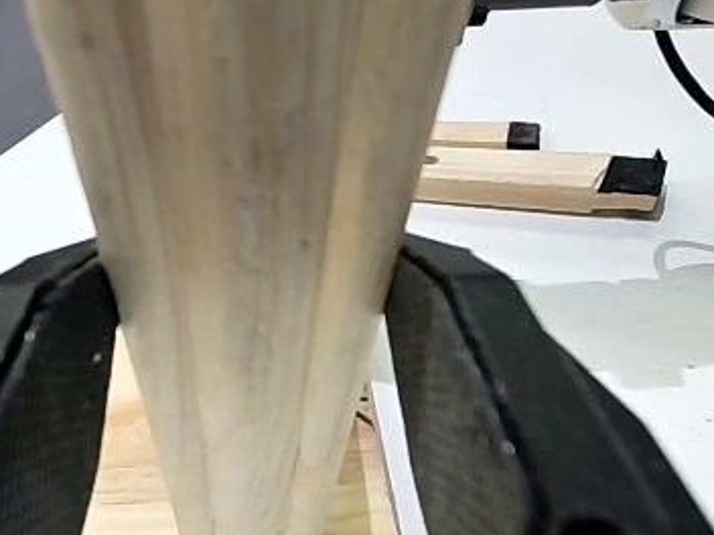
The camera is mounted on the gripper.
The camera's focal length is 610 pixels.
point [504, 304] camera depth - 7.1 cm.
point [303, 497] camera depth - 13.1 cm.
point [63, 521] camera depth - 7.0 cm.
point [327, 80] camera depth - 6.5 cm.
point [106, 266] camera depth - 8.1 cm.
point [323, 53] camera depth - 6.4 cm.
